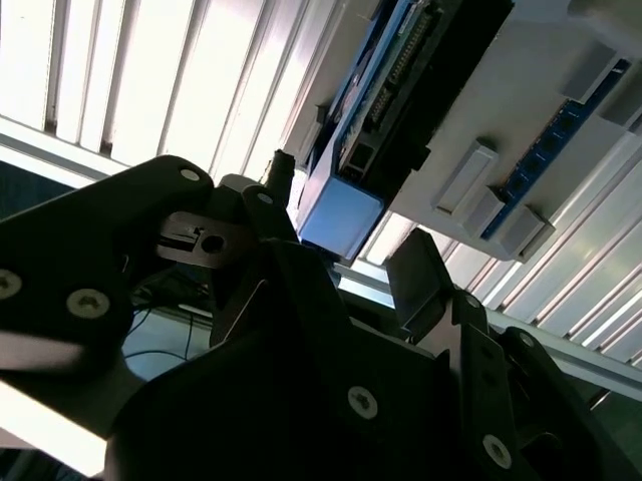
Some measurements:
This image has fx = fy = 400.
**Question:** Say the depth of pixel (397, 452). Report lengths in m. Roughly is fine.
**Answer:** 0.07 m.

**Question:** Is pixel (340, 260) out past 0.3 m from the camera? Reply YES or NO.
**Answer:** NO.

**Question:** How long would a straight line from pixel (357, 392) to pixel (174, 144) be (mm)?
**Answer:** 268 mm.

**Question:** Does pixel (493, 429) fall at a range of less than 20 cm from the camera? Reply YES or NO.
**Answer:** YES.

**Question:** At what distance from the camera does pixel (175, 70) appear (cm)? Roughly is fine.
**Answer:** 26 cm.

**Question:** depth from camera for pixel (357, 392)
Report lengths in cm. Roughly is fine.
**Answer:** 7 cm.

